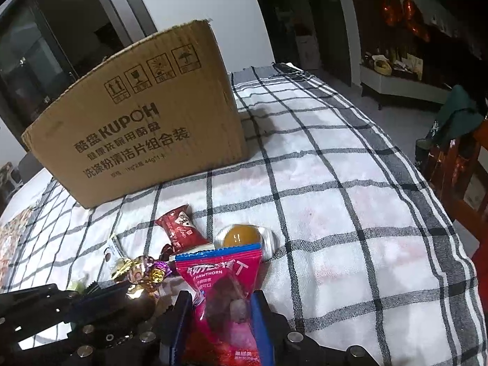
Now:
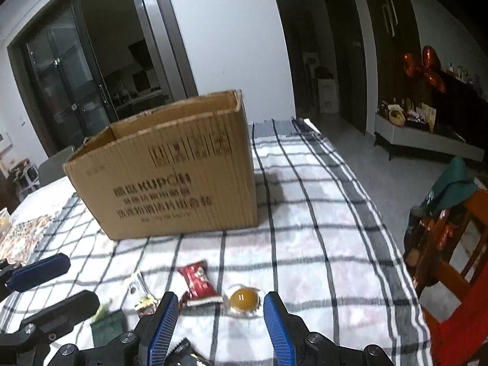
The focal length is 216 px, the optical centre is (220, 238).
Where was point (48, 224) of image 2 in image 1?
[30, 214]
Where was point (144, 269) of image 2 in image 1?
[120, 231]
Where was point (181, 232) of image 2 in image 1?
[160, 181]
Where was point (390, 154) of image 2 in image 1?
[380, 104]
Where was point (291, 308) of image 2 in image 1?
[308, 247]
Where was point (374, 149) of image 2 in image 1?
[363, 99]
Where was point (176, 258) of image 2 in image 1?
[155, 211]
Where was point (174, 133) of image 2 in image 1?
[130, 59]
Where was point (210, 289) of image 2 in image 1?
[197, 236]
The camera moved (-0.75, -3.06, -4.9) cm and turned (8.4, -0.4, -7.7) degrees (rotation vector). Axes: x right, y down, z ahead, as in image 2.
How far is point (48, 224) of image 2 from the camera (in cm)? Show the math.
Match in image 1: (30, 214)
Lens distortion: too large to triangulate
Estimated depth ≈ 45.1 cm
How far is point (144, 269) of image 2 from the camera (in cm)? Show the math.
Match in image 1: (120, 231)
Lens distortion: too large to triangulate
Estimated depth ≈ 26.2 cm
